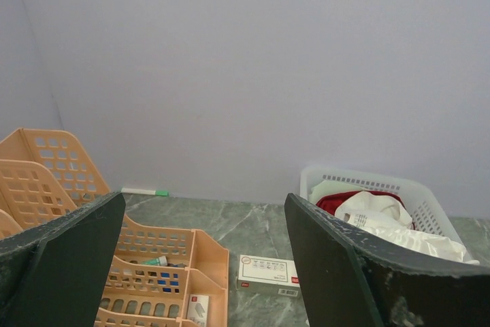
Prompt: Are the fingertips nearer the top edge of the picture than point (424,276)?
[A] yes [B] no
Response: [A] yes

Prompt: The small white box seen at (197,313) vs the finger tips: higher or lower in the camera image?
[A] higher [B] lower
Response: [B] lower

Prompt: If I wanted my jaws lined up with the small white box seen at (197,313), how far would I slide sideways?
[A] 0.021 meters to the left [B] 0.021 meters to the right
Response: [A] 0.021 meters to the left

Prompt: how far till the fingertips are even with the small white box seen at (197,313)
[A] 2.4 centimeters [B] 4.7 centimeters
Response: [A] 2.4 centimeters

